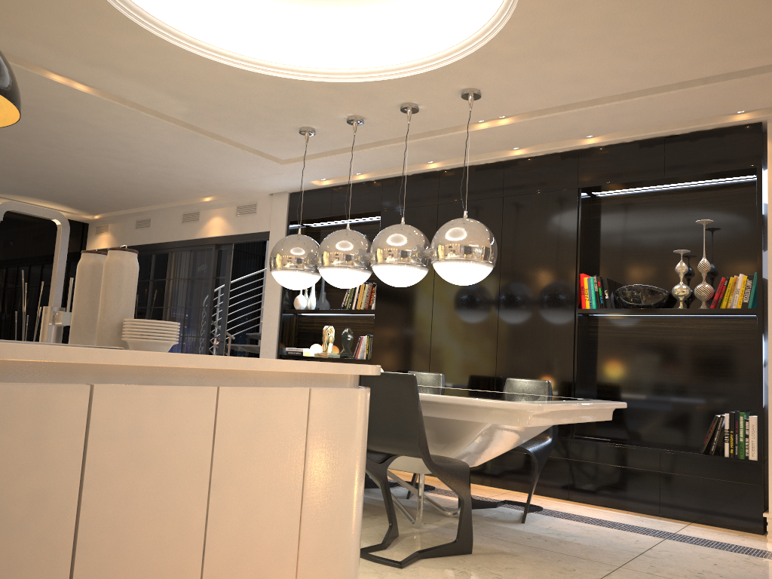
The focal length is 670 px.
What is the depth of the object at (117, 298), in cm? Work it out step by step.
Edges: (123, 248), (112, 346)
Actual span ~ 20.7 cm
Span in the image = sqrt((123 - 112)**2 + (346 - 248)**2) = 99 px
Distance from the camera = focal length * actual span / span in the image = 670 * 20.7 / 99 = 140.1 cm
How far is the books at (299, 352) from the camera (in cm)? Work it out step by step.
Edges: (284, 351), (313, 353)
Actual span ~ 29.5 cm
Span in the image = sqrt((313 - 284)**2 + (353 - 351)**2) = 29 px
Distance from the camera = focal length * actual span / span in the image = 670 * 29.5 / 29 = 681.6 cm
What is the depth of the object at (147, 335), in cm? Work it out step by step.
Edges: (122, 333), (178, 337)
Actual span ~ 11.7 cm
Span in the image = sqrt((178 - 122)**2 + (337 - 333)**2) = 56 px
Distance from the camera = focal length * actual span / span in the image = 670 * 11.7 / 56 = 140.0 cm
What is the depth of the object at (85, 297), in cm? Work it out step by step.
Edges: (93, 250), (80, 345)
Actual span ~ 21.0 cm
Span in the image = sqrt((93 - 80)**2 + (345 - 250)**2) = 96 px
Distance from the camera = focal length * actual span / span in the image = 670 * 21.0 / 96 = 146.6 cm
